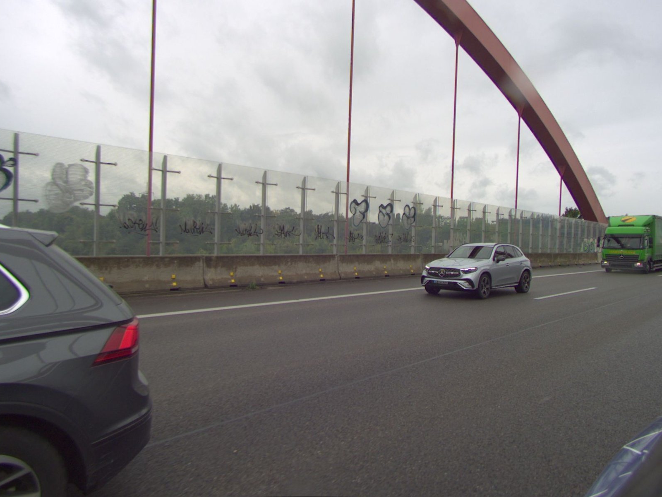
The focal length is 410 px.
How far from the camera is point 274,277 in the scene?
574 inches

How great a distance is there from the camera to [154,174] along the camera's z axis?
12.7 m

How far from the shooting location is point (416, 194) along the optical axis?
22.4 meters

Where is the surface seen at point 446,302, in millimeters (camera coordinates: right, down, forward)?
(3069, 1386, 11210)

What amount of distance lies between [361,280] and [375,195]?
15.4 ft

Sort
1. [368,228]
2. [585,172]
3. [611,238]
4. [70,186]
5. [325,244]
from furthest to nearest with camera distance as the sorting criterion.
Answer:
[325,244]
[585,172]
[611,238]
[368,228]
[70,186]

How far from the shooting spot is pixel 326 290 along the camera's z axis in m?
13.4

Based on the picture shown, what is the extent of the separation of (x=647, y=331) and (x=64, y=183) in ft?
45.3

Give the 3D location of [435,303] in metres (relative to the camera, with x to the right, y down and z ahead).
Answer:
(2.69, 1.38, 10.89)

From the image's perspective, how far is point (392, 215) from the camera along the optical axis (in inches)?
828

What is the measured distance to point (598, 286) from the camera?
16614 millimetres

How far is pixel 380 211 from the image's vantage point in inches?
805

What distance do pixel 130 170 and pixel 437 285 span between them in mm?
9979

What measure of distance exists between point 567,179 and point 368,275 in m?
35.0

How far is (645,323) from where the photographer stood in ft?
27.0

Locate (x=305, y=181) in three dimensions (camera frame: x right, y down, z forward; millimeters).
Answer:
(-1073, -2690, 17159)

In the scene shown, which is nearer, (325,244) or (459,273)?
(459,273)

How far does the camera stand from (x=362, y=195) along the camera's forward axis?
63.5 feet

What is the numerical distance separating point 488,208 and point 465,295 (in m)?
16.9

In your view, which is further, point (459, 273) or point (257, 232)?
point (257, 232)

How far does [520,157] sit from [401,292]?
2605 centimetres

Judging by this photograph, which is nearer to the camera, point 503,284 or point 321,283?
point 503,284

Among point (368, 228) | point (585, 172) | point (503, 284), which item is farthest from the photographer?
point (585, 172)
